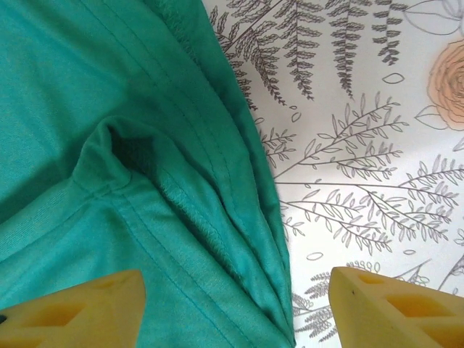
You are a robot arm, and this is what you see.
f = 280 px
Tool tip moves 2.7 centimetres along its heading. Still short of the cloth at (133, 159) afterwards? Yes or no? Yes
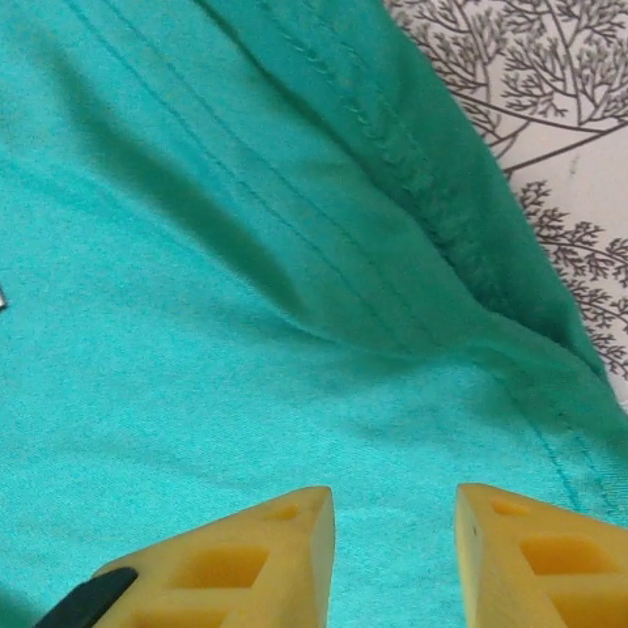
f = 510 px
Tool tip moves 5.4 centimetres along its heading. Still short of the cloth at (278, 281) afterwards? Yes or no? No
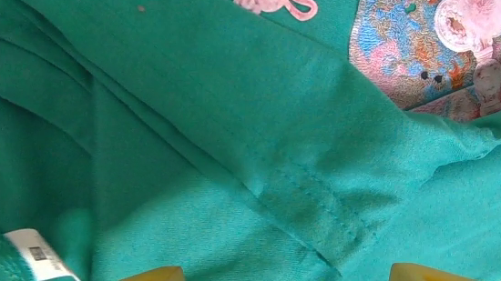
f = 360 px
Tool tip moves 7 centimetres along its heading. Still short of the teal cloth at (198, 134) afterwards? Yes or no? No
